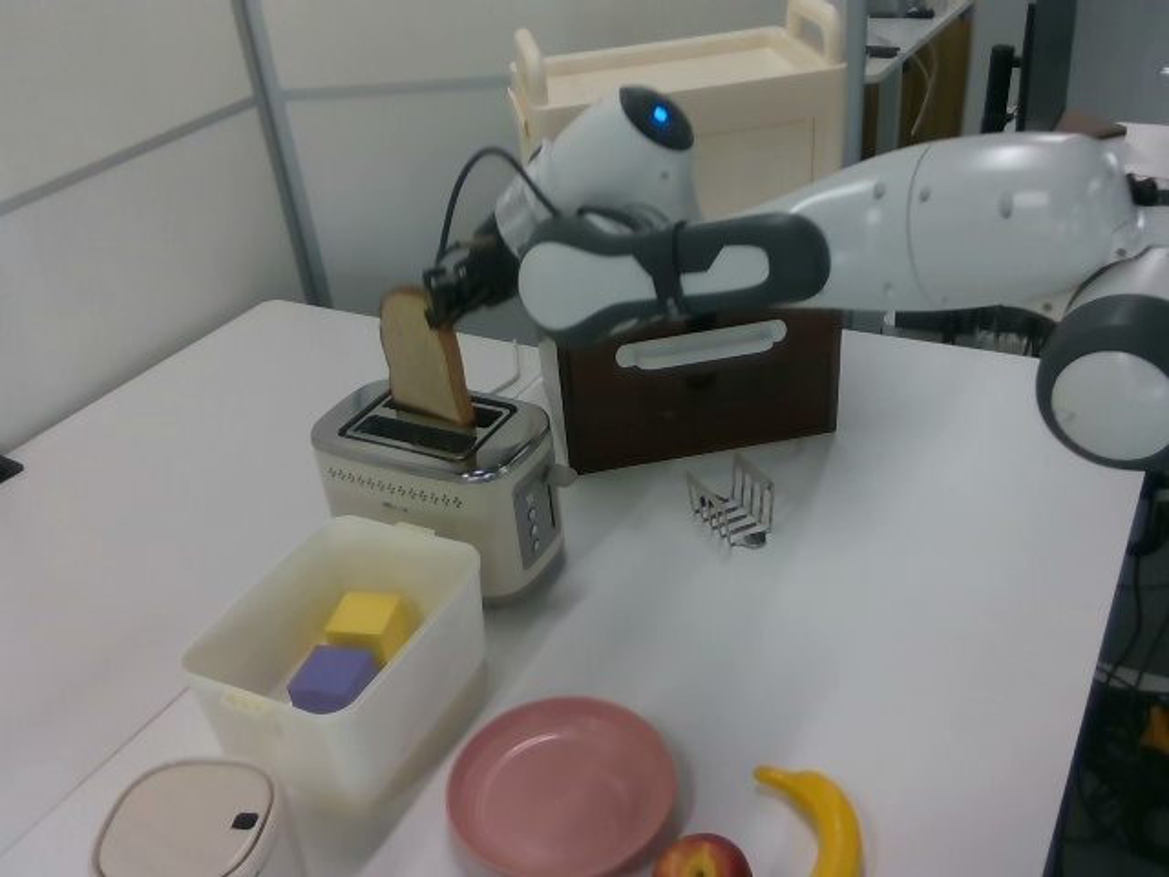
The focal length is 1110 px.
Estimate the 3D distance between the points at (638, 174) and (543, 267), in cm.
11.6
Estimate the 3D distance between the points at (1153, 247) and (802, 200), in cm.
21.1
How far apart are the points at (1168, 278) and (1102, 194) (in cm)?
6.2
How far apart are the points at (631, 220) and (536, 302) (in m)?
0.100
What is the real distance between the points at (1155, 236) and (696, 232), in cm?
28.1
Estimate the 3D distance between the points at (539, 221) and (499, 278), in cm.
9.0
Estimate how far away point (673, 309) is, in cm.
78.4
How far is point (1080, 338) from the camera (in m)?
0.618
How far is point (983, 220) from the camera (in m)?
0.666
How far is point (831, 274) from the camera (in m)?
0.727
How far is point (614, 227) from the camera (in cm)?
84.0
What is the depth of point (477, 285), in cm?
104.6
